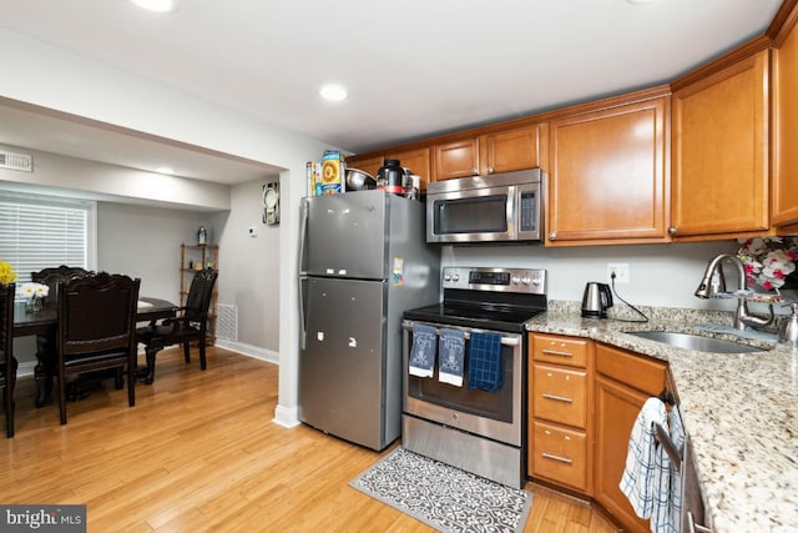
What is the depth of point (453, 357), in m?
2.100
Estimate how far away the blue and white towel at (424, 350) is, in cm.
221.9
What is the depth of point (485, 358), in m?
1.977
